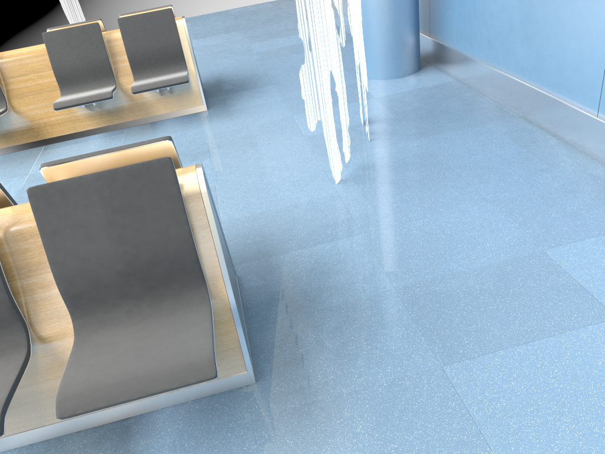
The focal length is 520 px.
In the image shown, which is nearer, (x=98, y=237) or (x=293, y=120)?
(x=98, y=237)

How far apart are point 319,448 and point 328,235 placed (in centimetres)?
129

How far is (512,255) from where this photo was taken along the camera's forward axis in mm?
2484

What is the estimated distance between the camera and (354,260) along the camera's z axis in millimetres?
2631

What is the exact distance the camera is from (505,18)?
3738 millimetres

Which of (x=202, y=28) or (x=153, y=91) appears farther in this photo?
(x=202, y=28)

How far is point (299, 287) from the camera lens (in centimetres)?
252

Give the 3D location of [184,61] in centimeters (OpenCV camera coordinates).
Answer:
(-108, -152, 479)

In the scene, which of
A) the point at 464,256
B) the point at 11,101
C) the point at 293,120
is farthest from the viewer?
the point at 11,101

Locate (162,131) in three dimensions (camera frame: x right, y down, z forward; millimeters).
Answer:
(-1236, -844, 4635)

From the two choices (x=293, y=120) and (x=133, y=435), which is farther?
(x=293, y=120)

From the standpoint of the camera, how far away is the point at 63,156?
4.48 m

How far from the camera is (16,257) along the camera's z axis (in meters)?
1.84

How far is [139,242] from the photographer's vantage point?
5.99 ft

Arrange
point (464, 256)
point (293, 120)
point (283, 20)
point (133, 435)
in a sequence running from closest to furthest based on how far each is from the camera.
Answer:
1. point (133, 435)
2. point (464, 256)
3. point (293, 120)
4. point (283, 20)

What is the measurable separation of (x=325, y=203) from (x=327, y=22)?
40.4 inches

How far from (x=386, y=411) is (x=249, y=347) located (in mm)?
640

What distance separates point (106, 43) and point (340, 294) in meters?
3.57

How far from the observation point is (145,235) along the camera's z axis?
1824 mm

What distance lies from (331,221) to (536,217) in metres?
1.08

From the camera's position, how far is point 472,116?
12.8 ft

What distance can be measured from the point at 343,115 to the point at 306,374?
1.78 meters

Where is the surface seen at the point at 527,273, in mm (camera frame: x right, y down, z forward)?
(1013, 212, 2361)
